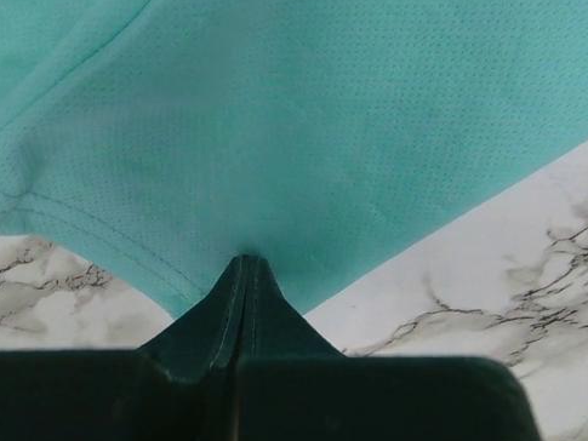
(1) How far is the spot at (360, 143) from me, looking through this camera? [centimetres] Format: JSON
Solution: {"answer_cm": 12.5}
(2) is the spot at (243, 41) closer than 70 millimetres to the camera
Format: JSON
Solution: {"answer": false}
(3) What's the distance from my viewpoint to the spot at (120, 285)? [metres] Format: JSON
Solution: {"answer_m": 0.169}
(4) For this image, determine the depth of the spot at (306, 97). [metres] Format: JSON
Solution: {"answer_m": 0.120}
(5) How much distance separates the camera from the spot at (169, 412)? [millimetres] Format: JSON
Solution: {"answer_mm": 45}
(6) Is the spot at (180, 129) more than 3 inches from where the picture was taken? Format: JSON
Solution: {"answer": true}
